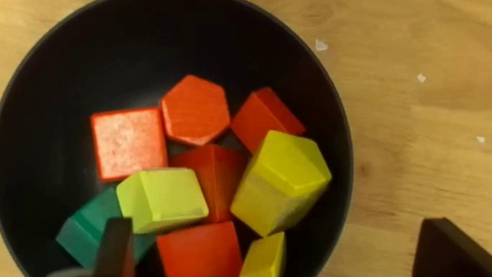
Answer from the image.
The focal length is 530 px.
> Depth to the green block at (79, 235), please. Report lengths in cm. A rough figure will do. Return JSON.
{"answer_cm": 27}
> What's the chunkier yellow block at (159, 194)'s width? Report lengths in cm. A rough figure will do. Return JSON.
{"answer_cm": 4}
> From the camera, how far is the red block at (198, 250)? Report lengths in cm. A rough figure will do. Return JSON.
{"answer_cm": 27}
